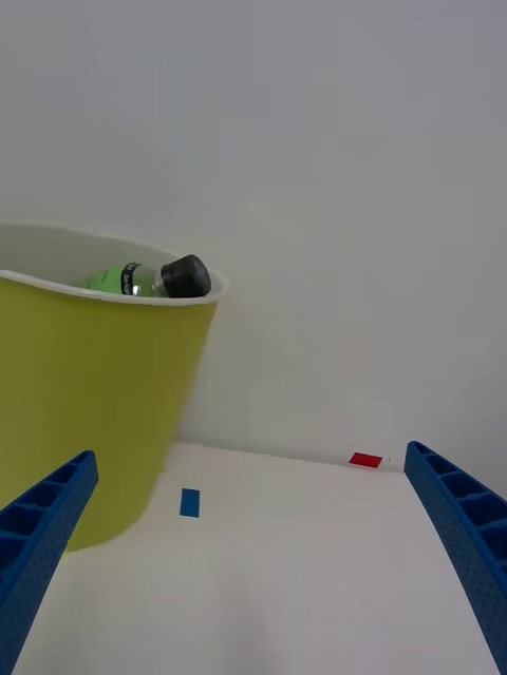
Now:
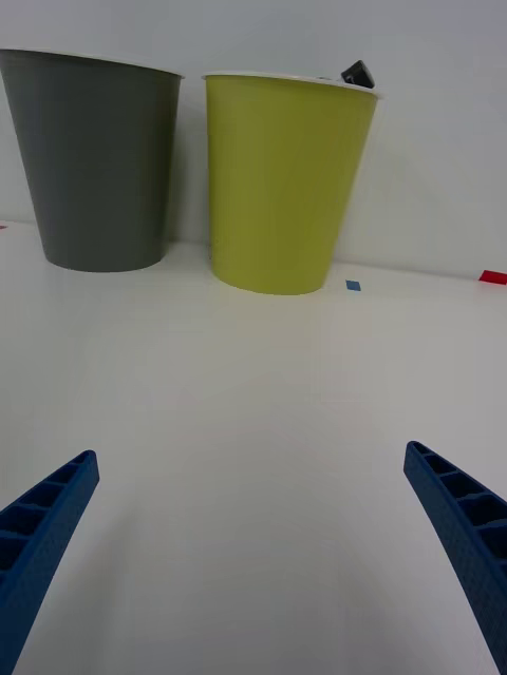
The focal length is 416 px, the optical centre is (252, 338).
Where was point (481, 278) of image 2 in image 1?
[351, 461]
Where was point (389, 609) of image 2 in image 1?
out of view
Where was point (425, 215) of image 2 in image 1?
[289, 394]
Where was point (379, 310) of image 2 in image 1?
[214, 573]
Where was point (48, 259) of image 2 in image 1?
out of view
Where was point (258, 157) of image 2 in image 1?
[17, 384]
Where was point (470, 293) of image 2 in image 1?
[337, 500]
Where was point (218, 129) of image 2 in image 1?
out of view
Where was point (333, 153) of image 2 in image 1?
[143, 381]
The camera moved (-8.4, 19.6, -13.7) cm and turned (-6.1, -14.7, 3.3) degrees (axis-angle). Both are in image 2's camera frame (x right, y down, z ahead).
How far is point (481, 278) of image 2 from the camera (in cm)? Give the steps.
Same point in image 1: (351, 461)
Lens distortion: small
Corrected for the turn = (351, 461) rotated by (6.1, 14.7, -3.3) degrees = (476, 414)
Disparity in y = 414 - 278 = 136 px
Pixels from centre = 414 - 338 = 76 px
Depth = (focal length * move down - pixels from centre * move ahead) / disparity = (416 * 19.6 - 76 * (-13.7)) / 136 = (8153.6 - (-1041.2)) / 136 = 9194.8 / 136 = 67.6 cm
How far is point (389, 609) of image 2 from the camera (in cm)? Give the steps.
Same point in image 1: out of view, so can't triangulate
Depth: about 18.6 cm
